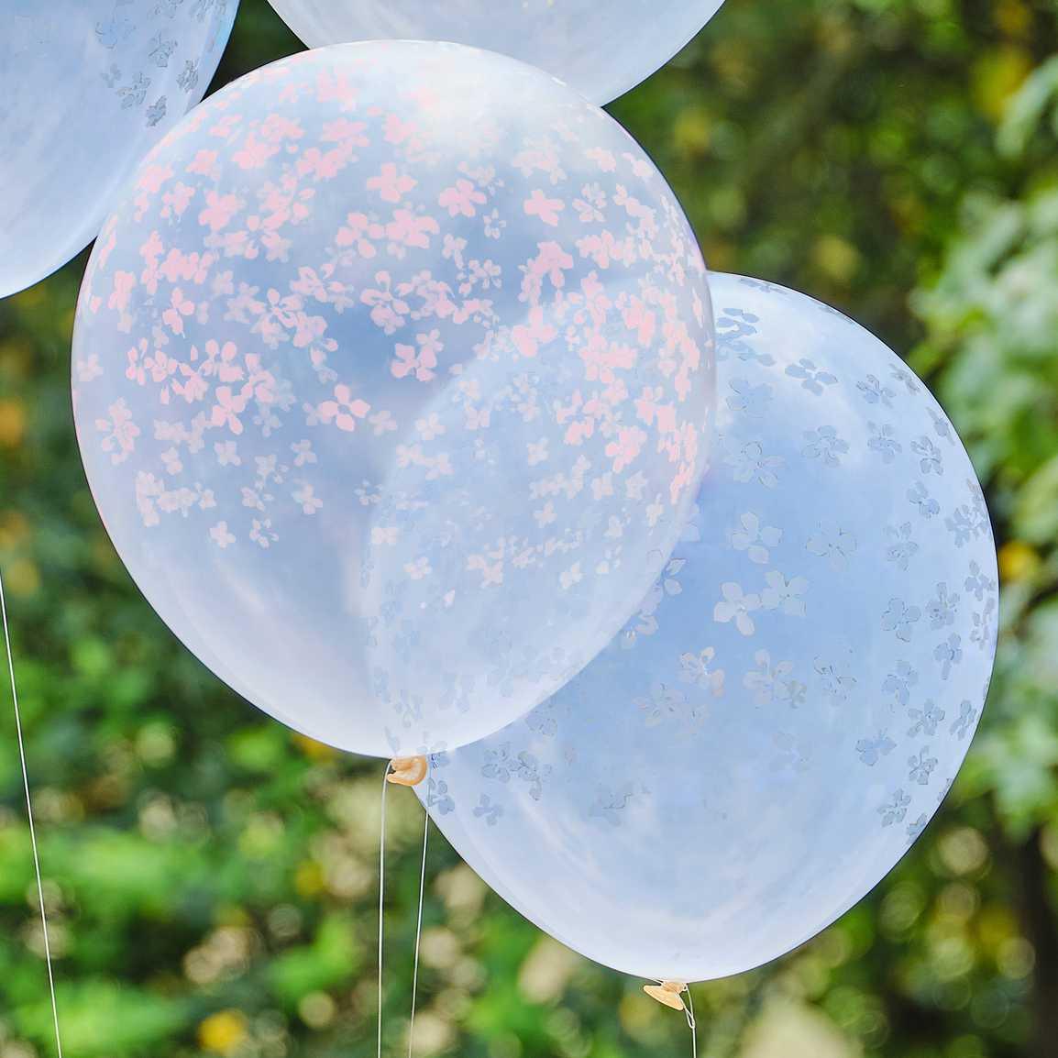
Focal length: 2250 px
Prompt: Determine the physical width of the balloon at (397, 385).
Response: approximately 28.0cm

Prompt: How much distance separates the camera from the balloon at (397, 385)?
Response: approximately 97.0cm

